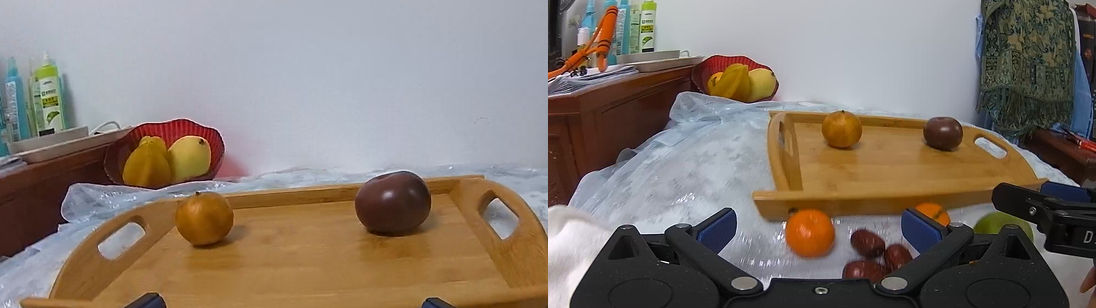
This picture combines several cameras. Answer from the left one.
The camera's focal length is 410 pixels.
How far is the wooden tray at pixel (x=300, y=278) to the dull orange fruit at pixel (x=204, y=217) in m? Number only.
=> 0.109
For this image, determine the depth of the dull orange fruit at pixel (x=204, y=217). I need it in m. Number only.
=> 0.349
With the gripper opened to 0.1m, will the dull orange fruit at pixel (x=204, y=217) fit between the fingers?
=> yes
